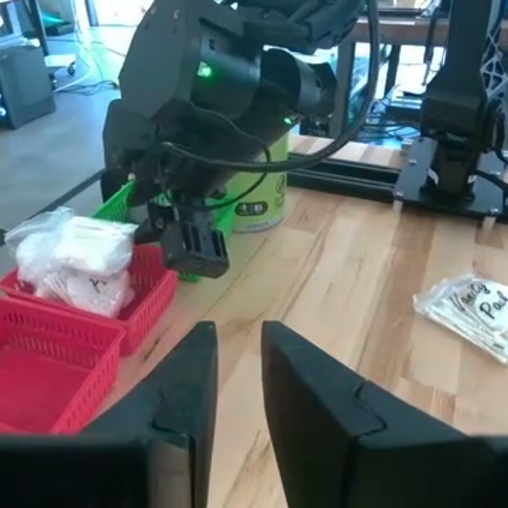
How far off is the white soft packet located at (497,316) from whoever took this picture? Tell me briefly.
The depth is 41.1 cm.
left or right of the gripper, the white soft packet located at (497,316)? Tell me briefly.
Right for the white soft packet located at (497,316).
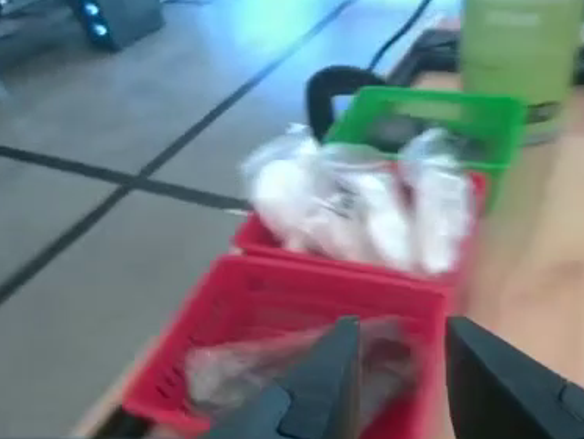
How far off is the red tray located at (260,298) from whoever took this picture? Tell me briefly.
The depth is 33.5 cm.
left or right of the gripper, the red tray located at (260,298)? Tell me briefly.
Left for the red tray located at (260,298).
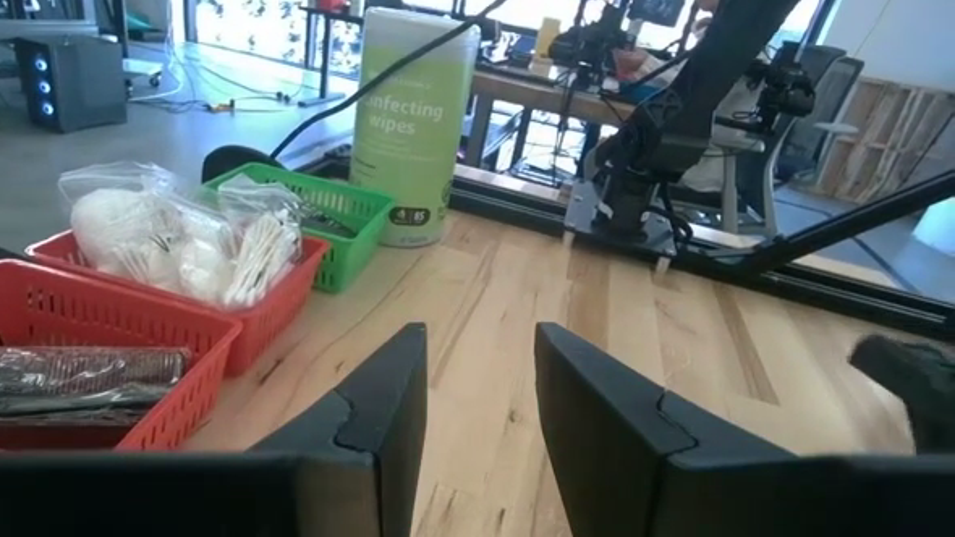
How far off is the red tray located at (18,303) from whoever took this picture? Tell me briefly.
The depth is 29.9 cm.
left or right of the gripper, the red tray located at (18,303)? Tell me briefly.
Left for the red tray located at (18,303).
